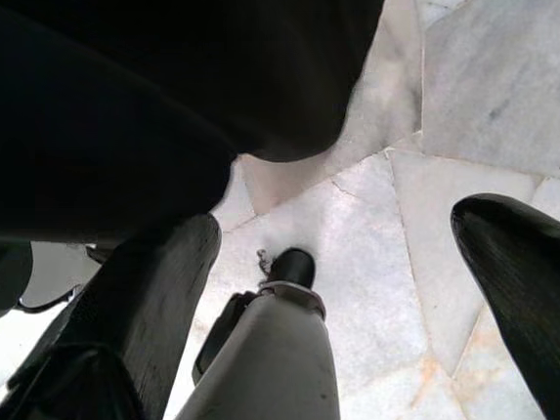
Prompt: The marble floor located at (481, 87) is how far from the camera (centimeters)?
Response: Roughly 59cm from the viewpoint.

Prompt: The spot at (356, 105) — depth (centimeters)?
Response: Roughly 60cm from the viewpoint.

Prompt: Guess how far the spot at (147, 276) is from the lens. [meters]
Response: 0.07m from the camera.

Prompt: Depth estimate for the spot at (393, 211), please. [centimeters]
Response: Somewhere near 60cm.

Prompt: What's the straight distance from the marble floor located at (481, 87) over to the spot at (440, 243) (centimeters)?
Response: Around 24cm.

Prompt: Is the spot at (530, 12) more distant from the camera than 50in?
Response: Nope

